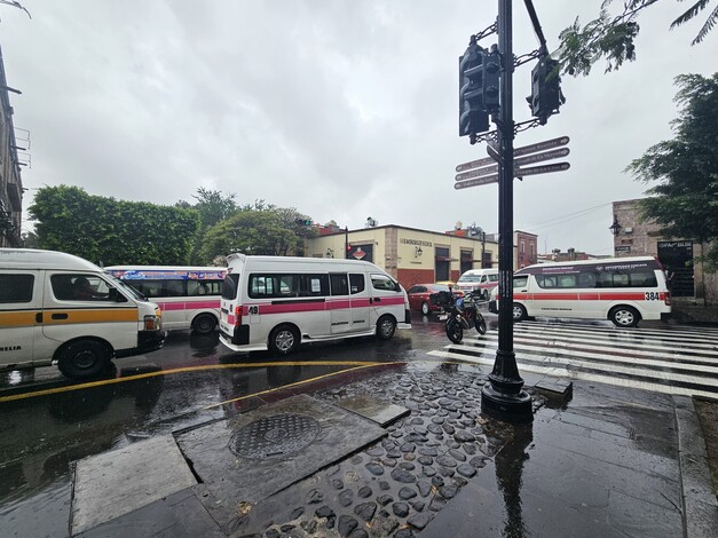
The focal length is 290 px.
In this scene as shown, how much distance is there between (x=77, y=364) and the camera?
534 centimetres

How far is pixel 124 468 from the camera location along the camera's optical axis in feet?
9.00

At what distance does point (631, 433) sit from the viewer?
3373 mm

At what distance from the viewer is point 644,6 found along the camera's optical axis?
277 centimetres

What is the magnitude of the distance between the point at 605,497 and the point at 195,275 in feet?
35.6

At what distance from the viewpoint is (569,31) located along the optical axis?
3023 mm

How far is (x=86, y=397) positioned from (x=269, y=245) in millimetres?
20393

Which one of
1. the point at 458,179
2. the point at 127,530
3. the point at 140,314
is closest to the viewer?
the point at 127,530

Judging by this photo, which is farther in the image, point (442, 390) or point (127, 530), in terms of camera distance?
point (442, 390)

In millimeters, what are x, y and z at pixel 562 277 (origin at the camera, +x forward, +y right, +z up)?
(11625, 8113, -342)

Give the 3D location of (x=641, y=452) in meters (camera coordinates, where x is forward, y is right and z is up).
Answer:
(2.97, 2.88, -1.87)

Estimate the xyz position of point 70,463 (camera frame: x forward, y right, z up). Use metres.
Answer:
(2.90, -2.87, -1.93)

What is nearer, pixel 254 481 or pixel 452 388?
pixel 254 481

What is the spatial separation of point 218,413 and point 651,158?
16.7m

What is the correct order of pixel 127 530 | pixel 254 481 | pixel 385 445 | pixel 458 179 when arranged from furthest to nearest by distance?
pixel 458 179 > pixel 385 445 > pixel 254 481 > pixel 127 530

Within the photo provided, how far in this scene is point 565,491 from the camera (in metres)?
2.41

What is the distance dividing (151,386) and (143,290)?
17.5ft

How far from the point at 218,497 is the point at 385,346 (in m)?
6.01

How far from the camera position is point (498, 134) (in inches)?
153

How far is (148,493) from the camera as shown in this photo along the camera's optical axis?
2393 mm

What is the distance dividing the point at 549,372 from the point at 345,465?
4.80 meters

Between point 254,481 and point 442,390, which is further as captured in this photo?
point 442,390

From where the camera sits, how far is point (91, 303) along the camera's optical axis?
18.0 ft
